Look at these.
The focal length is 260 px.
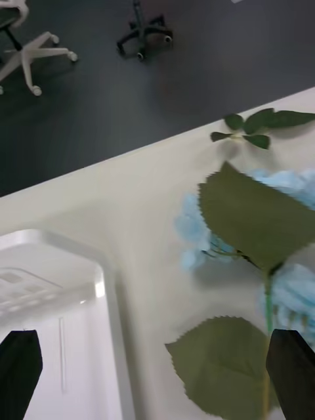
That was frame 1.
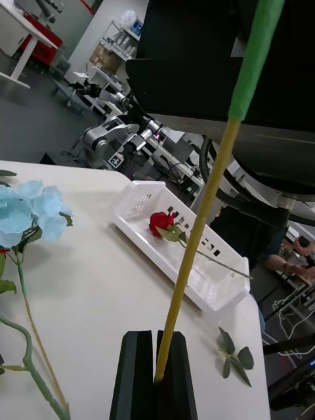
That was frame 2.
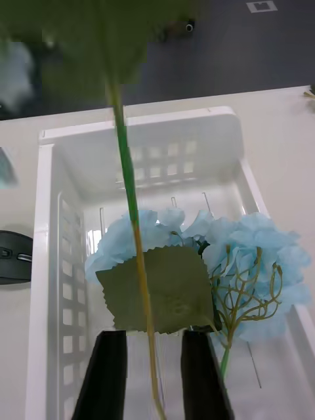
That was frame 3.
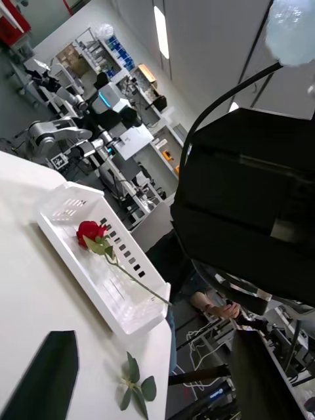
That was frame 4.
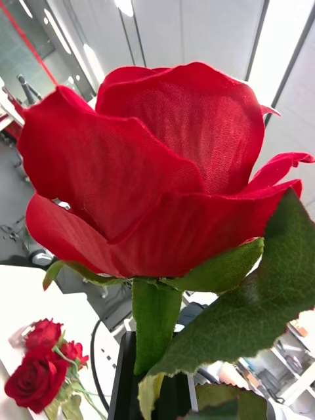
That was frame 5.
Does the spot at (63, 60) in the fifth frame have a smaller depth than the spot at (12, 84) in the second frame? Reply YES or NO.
NO
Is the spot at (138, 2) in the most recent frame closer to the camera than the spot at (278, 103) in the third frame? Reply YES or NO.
NO
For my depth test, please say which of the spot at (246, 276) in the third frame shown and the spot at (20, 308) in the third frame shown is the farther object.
The spot at (20, 308) in the third frame shown
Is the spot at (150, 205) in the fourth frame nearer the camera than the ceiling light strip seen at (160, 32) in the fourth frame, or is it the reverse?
The spot at (150, 205) in the fourth frame
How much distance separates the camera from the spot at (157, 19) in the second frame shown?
9.5 centimeters
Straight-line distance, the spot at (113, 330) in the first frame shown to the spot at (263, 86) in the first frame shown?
155.6 centimeters
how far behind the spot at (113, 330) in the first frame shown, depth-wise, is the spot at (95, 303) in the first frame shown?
4.3 centimeters
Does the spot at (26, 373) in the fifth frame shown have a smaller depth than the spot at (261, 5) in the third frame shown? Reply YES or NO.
YES
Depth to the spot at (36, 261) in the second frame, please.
38.7 centimeters
